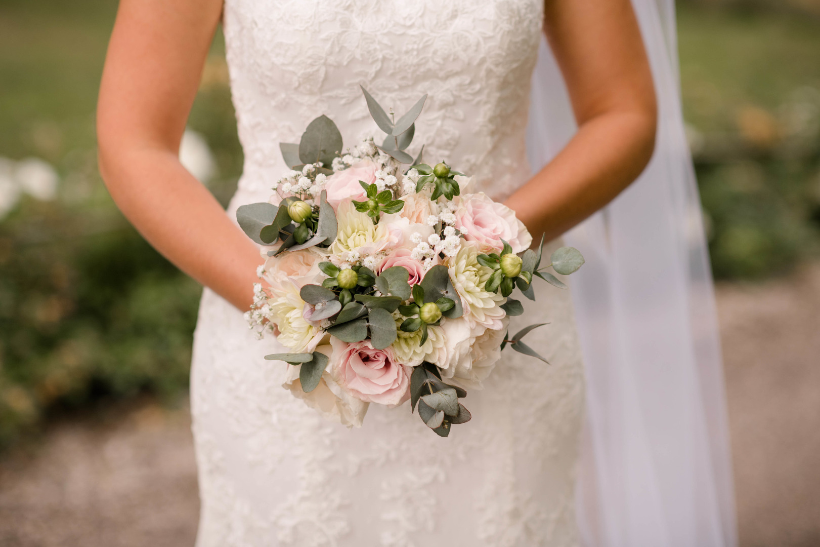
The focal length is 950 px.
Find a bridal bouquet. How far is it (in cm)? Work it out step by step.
Pixel: (389, 275)
Endpoints: (281, 145), (480, 386)
Size in pixels = sqrt((480 - 281)**2 + (386 - 145)**2) = 313 px
Actual size ~ 25.8 cm
Distance from the camera = focal length * actual size / size in pixels = 950 * 25.8 / 313 = 78.3 cm
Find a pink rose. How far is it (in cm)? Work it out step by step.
Pixel: (370, 372)
Endpoints: (331, 343), (408, 394)
Size in pixels = sqrt((408 - 331)**2 + (394 - 343)**2) = 92 px
Actual size ~ 7.7 cm
Distance from the camera = focal length * actual size / size in pixels = 950 * 7.7 / 92 = 79.5 cm
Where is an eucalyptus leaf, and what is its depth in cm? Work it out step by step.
Pixel: (441, 289)
Endpoints: (430, 269), (458, 316)
Size in pixels = sqrt((458 - 430)**2 + (316 - 269)**2) = 55 px
Actual size ~ 4.5 cm
Distance from the camera = focal length * actual size / size in pixels = 950 * 4.5 / 55 = 77.7 cm
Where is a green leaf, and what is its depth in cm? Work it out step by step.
Pixel: (326, 219)
Endpoints: (322, 190), (330, 244)
Size in pixels = sqrt((330 - 322)**2 + (244 - 190)**2) = 55 px
Actual size ~ 4.5 cm
Distance from the camera = focal length * actual size / size in pixels = 950 * 4.5 / 55 = 77.7 cm
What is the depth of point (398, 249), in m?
0.77
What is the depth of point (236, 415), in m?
1.04
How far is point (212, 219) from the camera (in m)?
0.96
